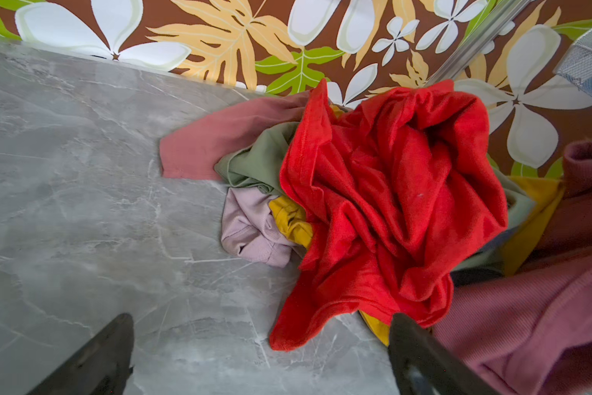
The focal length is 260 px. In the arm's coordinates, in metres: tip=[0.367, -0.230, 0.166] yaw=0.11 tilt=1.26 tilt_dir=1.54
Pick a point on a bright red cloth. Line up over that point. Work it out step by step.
Bright red cloth: at (391, 203)
Spot straight below the gripper: (178, 393)
Offset right in the picture ≈ 0.134 m
Offset up in the picture ≈ 0.113 m
Picture right, in the arm's axes = (cos(yaw), sin(yaw)) = (cos(0.11), sin(0.11)) = (0.994, 0.110)
Picture up, in the arm's axes = (-sin(yaw), cos(yaw)) = (-0.110, 0.994)
Move = offset right × picture right + offset up × picture up = 0.134 × (0.994, 0.110) + 0.113 × (-0.110, 0.994) = (0.121, 0.127) m
Target = tip + move = (0.367, -0.230) + (0.121, 0.127) = (0.488, -0.103) m
Distance to move = √(0.121² + 0.127²) = 0.175 m
Lined up before the move (within 0.02 m)? 0.175 ≥ 0.02, so no
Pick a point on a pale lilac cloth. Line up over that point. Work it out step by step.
Pale lilac cloth: at (251, 231)
Spot straight below the gripper: (178, 393)
Offset right in the picture ≈ 0.051 m
Offset up in the picture ≈ 0.137 m
Picture right, in the arm's axes = (cos(yaw), sin(yaw)) = (cos(0.11), sin(0.11)) = (0.994, 0.110)
Picture up, in the arm's axes = (-sin(yaw), cos(yaw)) = (-0.110, 0.994)
Move = offset right × picture right + offset up × picture up = 0.051 × (0.994, 0.110) + 0.137 × (-0.110, 0.994) = (0.036, 0.142) m
Target = tip + move = (0.367, -0.230) + (0.036, 0.142) = (0.403, -0.088) m
Distance to move = √(0.036² + 0.142²) = 0.146 m
Lined up before the move (within 0.02 m)? 0.146 ≥ 0.02, so no
